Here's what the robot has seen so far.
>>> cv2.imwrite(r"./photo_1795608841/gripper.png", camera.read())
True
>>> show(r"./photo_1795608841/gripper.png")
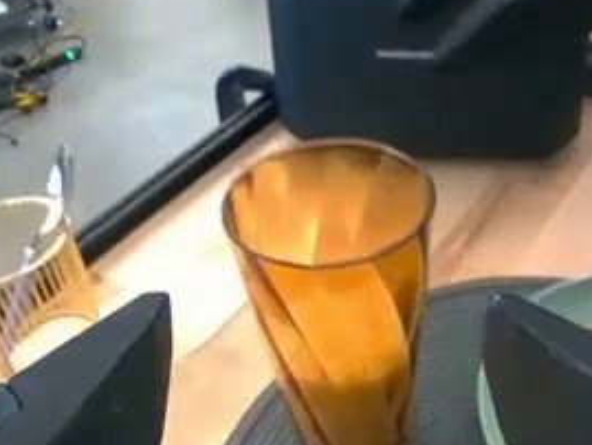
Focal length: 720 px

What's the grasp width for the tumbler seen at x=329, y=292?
approximately 7.5 cm

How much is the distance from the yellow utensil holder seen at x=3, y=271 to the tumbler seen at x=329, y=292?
approximately 21.8 cm

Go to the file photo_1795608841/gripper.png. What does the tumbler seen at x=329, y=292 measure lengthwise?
approximately 15.5 cm

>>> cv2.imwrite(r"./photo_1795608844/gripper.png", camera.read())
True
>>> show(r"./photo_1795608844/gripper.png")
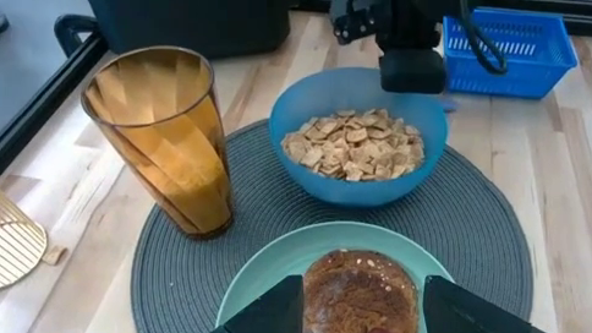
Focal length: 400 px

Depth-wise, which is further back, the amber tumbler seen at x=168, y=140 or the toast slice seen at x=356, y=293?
the toast slice

